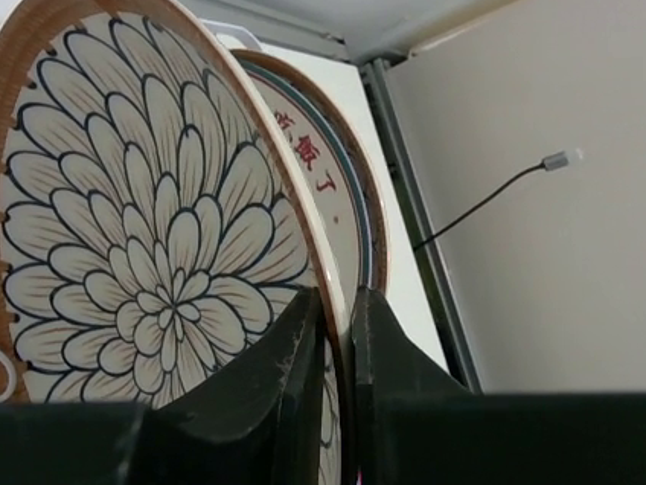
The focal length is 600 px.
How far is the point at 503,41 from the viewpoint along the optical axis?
86.2cm

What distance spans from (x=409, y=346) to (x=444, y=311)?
0.877 metres

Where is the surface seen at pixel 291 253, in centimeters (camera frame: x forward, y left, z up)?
(16.3, 0.8, -0.3)

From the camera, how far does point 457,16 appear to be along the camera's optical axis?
0.880 m

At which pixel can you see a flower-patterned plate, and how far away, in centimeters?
[134,212], 20.9 centimeters

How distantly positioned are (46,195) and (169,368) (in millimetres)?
79

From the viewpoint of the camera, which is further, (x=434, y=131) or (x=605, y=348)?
(x=434, y=131)

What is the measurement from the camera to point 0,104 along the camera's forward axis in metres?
0.221

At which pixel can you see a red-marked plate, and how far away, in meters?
(332,189), 0.282 meters

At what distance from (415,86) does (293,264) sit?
84.4 centimetres

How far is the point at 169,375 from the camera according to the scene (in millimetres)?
207

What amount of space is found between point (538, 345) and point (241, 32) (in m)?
0.625

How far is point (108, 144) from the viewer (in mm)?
212

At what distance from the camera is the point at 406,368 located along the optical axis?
91 millimetres

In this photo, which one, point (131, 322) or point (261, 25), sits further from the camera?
point (261, 25)

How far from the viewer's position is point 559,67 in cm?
82.2

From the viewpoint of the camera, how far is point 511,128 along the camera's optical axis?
0.873 m

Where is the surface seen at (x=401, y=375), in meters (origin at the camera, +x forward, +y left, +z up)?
(0.087, -0.012, -0.019)

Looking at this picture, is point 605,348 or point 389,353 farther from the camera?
point 605,348
